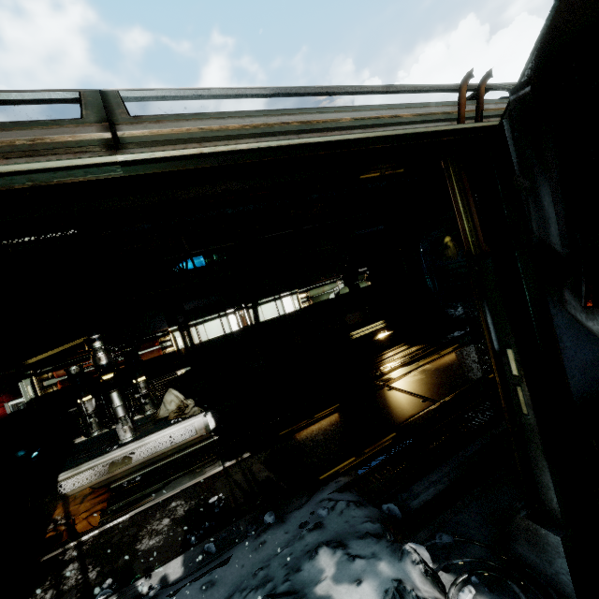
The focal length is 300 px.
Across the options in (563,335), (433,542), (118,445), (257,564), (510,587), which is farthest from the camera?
(118,445)

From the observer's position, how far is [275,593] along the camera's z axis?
2.24m

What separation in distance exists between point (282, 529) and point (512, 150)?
4.00 metres

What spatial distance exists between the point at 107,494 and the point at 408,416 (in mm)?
5375

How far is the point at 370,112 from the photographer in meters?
1.75

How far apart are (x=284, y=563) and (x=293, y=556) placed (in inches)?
3.9

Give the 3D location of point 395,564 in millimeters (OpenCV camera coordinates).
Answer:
(661, 1827, 2062)

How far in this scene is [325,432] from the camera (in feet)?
17.4

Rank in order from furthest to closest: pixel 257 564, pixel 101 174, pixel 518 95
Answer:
pixel 257 564
pixel 518 95
pixel 101 174

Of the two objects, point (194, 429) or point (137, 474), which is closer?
point (137, 474)

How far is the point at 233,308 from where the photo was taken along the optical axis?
29.9ft

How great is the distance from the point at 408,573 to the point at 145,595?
289cm

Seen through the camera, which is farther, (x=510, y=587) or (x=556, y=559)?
(x=510, y=587)

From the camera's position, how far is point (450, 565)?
2.10 metres

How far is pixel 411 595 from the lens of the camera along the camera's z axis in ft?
6.09

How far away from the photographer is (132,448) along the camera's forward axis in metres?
6.25

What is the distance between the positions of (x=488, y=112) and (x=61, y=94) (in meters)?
2.57

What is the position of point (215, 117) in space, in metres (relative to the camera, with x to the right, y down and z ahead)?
(-0.41, -0.88, 1.45)

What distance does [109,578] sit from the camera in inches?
135

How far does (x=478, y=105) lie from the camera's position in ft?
5.52

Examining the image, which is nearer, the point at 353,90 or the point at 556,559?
the point at 556,559

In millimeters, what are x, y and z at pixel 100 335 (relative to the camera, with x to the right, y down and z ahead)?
(-4301, 779, 6477)

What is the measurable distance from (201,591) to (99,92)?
4190 mm
